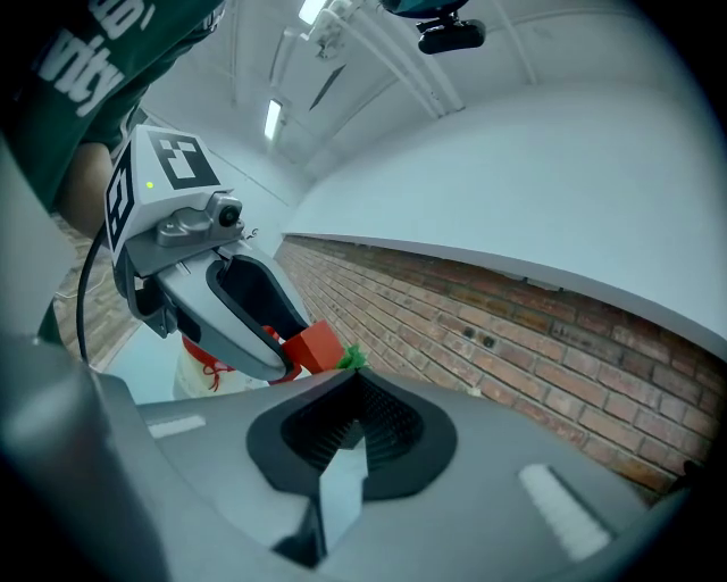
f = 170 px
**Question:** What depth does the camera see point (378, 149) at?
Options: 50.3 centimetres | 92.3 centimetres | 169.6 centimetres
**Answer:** 169.6 centimetres

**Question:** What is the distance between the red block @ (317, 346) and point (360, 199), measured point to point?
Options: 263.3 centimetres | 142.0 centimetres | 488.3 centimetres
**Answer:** 142.0 centimetres

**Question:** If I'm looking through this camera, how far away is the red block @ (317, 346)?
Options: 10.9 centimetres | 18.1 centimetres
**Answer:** 10.9 centimetres

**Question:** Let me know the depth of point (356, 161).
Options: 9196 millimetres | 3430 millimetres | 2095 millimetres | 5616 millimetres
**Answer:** 2095 millimetres

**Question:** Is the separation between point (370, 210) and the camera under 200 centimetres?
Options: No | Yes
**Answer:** Yes

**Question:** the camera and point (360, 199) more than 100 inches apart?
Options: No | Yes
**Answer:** No

